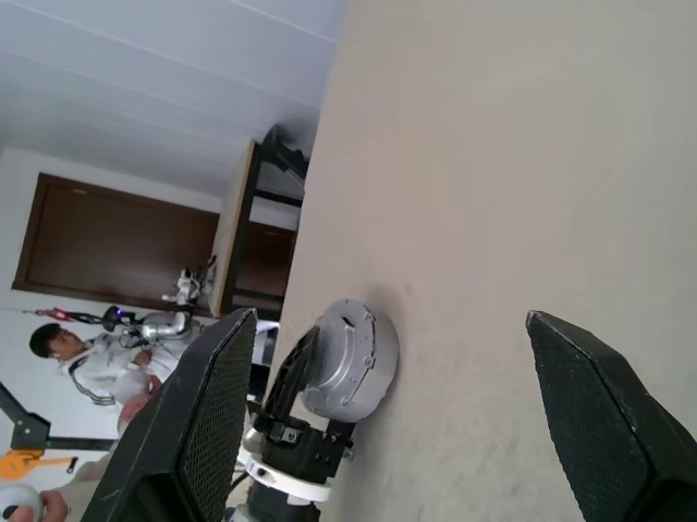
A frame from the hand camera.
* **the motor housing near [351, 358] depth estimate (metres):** 0.307
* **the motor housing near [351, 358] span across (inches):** 2.5
